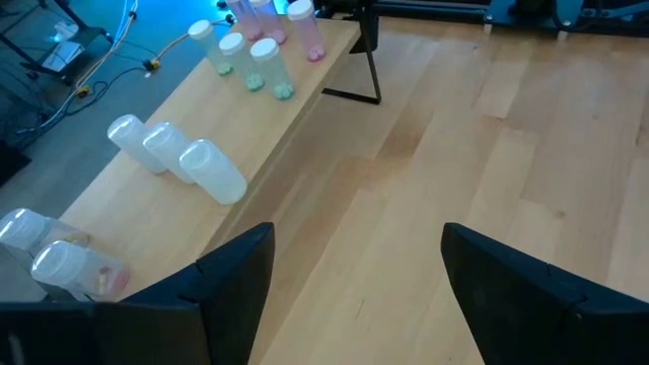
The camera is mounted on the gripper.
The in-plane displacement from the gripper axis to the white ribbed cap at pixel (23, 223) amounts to 0.277 metres to the left and 0.073 metres down.
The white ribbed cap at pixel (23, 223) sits 0.328 metres from the gripper's fingertips.
